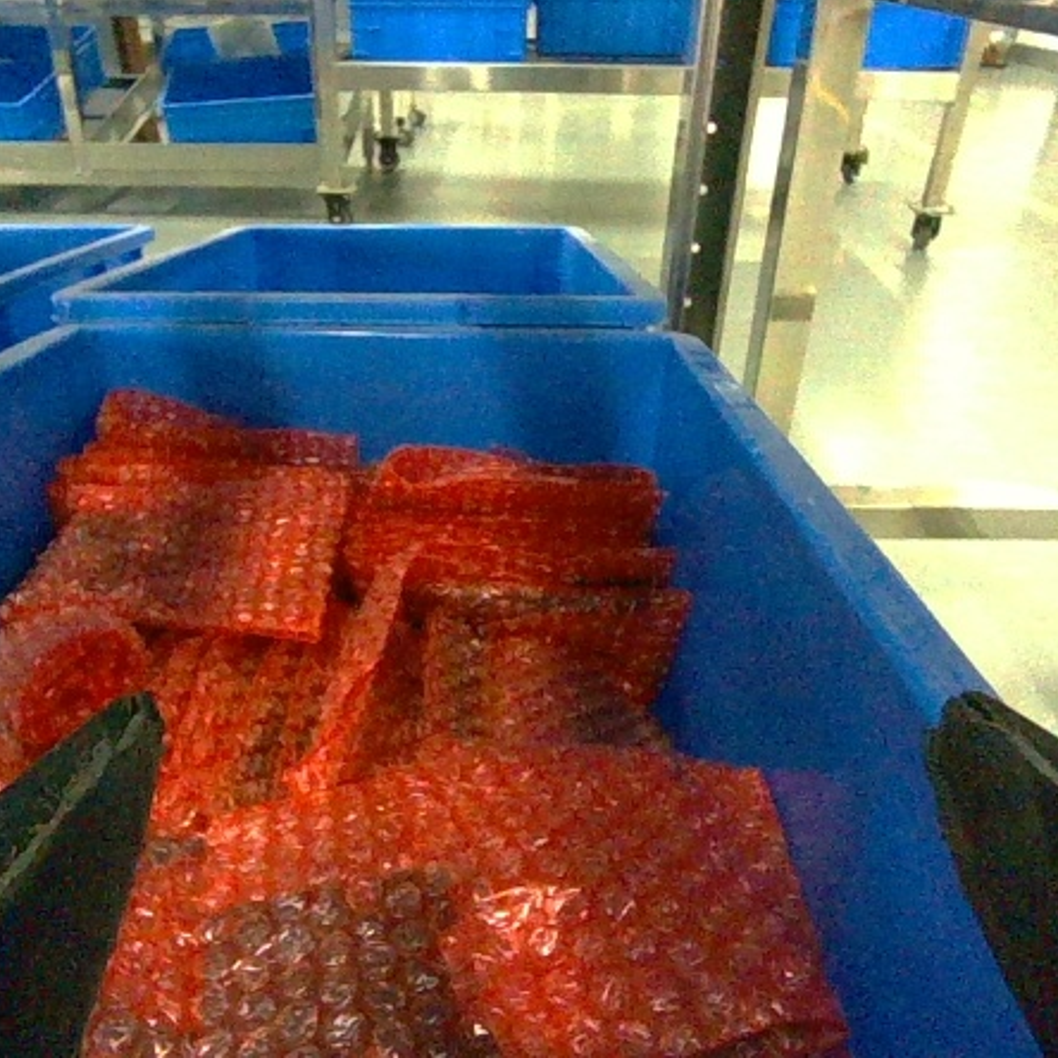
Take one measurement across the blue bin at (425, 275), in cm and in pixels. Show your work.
Real size ≈ 34.8 cm
Endpoints: (111, 273), (640, 278)
Size in the image = sqrt((640 - 111)^2 + (278 - 273)^2) = 529 px
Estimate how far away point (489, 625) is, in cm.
41.0
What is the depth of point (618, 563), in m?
0.430
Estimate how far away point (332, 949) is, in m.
0.224
